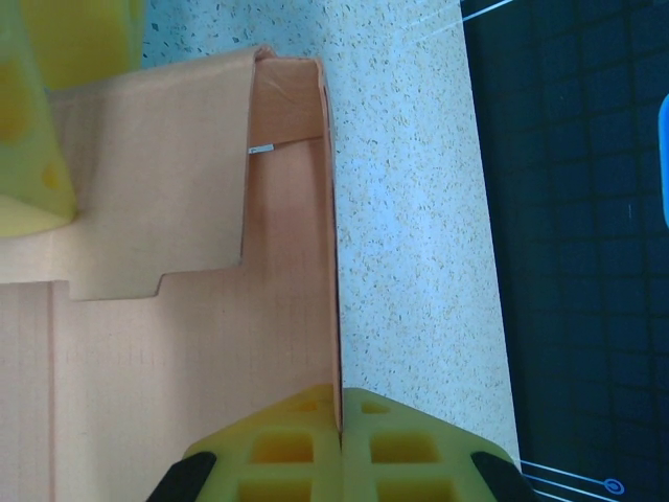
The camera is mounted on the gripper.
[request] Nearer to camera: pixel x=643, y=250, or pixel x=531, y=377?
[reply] pixel x=643, y=250
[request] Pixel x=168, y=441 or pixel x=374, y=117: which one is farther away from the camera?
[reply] pixel x=374, y=117
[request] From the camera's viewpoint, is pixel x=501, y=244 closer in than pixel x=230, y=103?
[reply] nope
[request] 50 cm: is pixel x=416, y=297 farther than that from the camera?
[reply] nope
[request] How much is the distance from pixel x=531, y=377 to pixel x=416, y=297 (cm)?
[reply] 24.1 cm
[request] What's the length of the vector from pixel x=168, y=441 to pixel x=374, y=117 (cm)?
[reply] 22.9 cm
